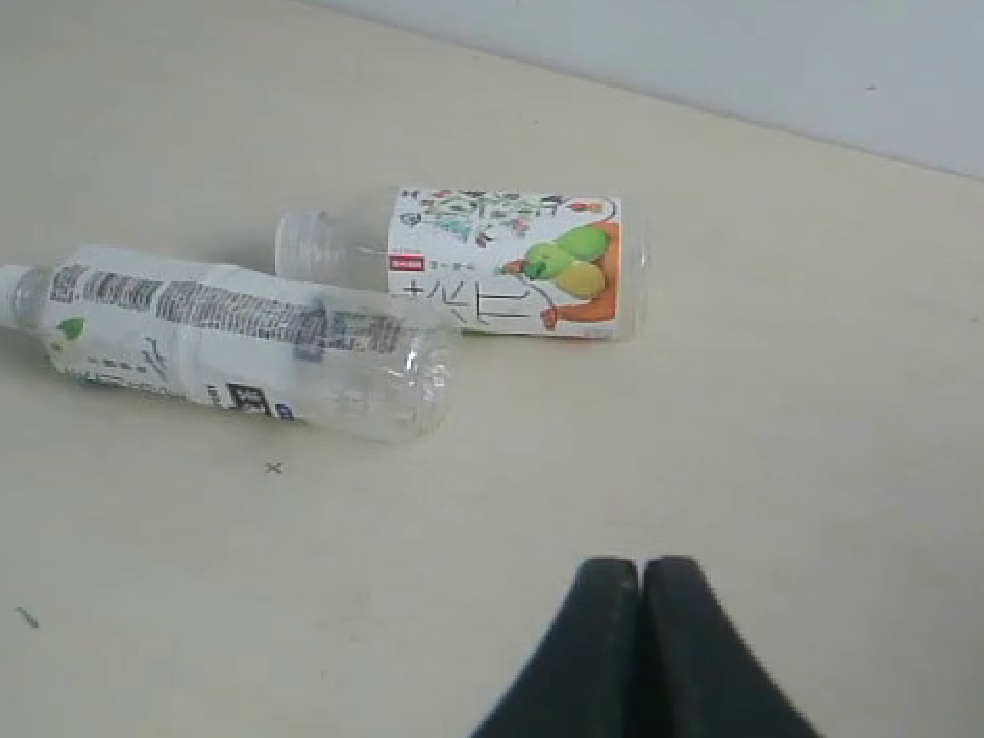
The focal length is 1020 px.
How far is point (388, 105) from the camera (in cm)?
67.1
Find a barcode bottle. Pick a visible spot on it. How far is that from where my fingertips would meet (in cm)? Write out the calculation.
Where the fingertips would meet: at (647, 634), depth ≈ 12.0 cm
Barcode bottle: at (228, 336), depth ≈ 43.3 cm
Forward = object depth - fingertip depth = 43.3 - 12.0 = 31.3 cm
Right of the fingertips ≈ -17.2 cm
Down from the fingertips ≈ -3.8 cm
Straight-line distance = √(forward² + right² + down²) = √(31.3² + (-17.2)² + (-3.8)²) = 35.9 cm
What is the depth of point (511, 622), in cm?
40.8
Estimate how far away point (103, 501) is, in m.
0.436
